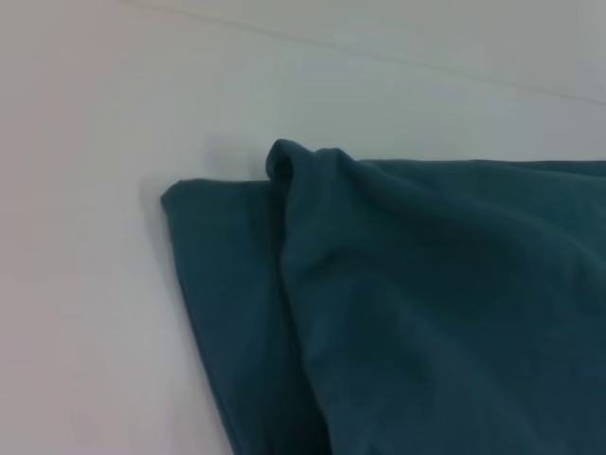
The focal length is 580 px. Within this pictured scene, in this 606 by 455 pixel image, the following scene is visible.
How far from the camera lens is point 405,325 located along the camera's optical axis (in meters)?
0.25

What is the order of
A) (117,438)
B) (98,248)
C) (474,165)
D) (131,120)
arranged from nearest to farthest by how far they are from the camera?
(117,438)
(98,248)
(131,120)
(474,165)

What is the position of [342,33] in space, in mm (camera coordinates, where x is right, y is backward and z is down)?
(28, -359, -122)

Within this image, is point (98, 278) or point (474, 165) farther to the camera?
point (474, 165)

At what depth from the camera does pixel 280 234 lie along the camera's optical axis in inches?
10.13

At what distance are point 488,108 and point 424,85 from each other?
4.4cm

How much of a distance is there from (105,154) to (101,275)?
0.196 feet

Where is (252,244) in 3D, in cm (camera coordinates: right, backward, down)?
(-1.9, -25.1, 0.6)

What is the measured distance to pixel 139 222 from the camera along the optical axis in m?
0.24

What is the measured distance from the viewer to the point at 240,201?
0.856ft

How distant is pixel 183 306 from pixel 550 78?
0.32m

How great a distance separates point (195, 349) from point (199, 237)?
0.05 meters

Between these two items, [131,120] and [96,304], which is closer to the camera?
[96,304]

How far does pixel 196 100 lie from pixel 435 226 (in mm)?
132

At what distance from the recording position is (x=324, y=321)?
238 millimetres

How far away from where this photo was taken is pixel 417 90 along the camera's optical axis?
13.88 inches

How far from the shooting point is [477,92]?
37.2 cm

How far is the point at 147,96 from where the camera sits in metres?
0.28

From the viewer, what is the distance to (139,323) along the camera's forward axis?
216 mm

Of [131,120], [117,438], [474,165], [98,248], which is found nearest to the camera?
[117,438]

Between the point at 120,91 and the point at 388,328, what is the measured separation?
0.17m

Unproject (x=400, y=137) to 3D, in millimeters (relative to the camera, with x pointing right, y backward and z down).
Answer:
(58, -323, -52)
